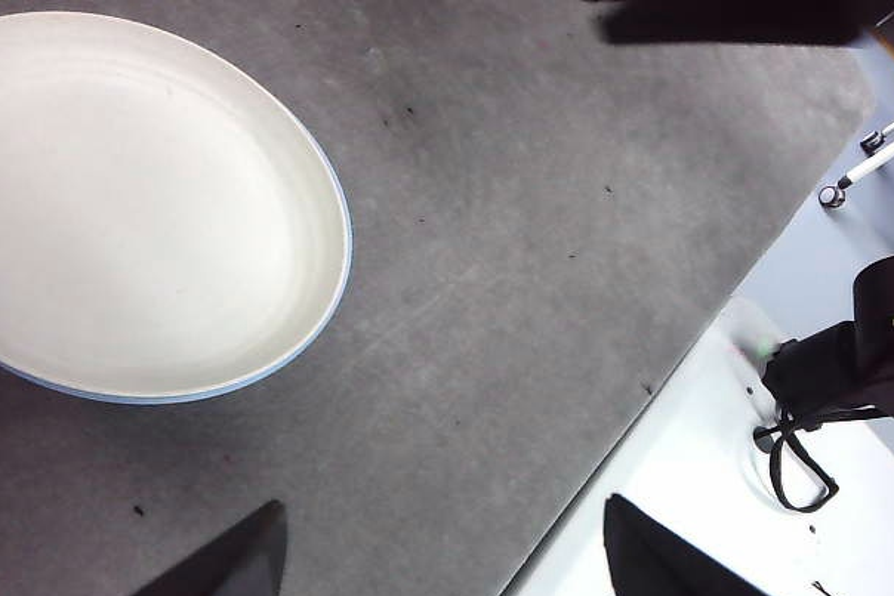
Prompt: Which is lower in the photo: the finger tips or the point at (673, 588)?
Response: The point at (673, 588).

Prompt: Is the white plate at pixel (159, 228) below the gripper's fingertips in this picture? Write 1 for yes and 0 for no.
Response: 0.

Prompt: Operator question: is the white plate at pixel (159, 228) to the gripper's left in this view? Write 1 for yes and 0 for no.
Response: 1

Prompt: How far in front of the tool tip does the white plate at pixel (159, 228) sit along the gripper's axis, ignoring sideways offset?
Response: Approx. 22.6 centimetres.

